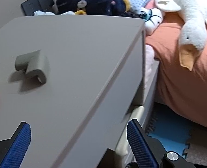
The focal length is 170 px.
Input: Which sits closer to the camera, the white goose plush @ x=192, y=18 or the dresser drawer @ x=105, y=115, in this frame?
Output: The dresser drawer is the nearer one.
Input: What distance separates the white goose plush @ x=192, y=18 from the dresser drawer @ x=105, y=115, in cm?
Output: Estimated: 74.6cm.
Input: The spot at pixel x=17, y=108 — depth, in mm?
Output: 227mm, roughly.
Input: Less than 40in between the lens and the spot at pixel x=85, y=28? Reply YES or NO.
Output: YES.
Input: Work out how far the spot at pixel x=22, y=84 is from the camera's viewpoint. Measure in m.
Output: Roughly 0.265m from the viewpoint.
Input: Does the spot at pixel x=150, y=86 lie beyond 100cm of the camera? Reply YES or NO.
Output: NO.
